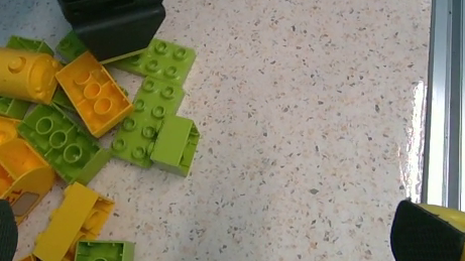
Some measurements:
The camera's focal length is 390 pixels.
To grasp the orange lego @ (102, 105), what opening width is needed? A rough figure will do. Spell it out. three centimetres
Could you estimate how far the orange lego @ (102, 105) is from the camera? A rough figure will do. Spell it out. twenty-seven centimetres
